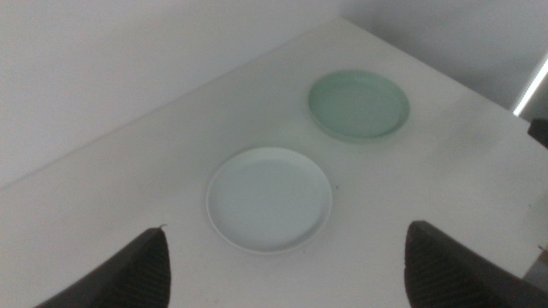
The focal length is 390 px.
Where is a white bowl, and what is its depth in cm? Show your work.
Pixel: (267, 198)
Edges: (205, 200), (331, 200)
Size in pixels = 331 − 205 = 126 px
True size ≈ 19.4 cm
Depth = focal length × true size ÷ size in pixels = 390 × 19.4 ÷ 126 = 60.0 cm
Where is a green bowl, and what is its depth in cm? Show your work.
Pixel: (358, 104)
Edges: (308, 105), (409, 105)
Size in pixels = 409 − 308 = 101 px
True size ≈ 18.5 cm
Depth = focal length × true size ÷ size in pixels = 390 × 18.5 ÷ 101 = 71.4 cm
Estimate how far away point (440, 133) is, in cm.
68.9
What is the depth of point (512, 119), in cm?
71.1
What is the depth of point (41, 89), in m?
0.568
